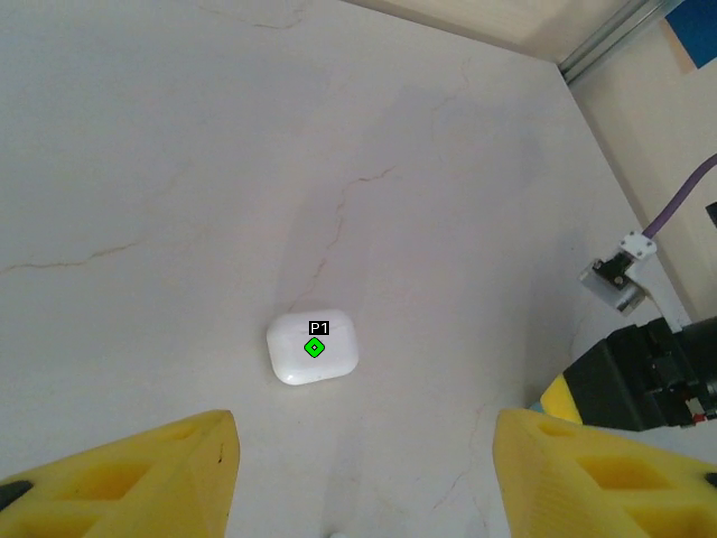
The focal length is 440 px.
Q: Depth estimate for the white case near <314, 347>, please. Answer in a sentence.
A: Measured from the camera, the white case near <314, 347> is 27.3 centimetres away.
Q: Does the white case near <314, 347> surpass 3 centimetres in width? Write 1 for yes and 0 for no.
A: 1
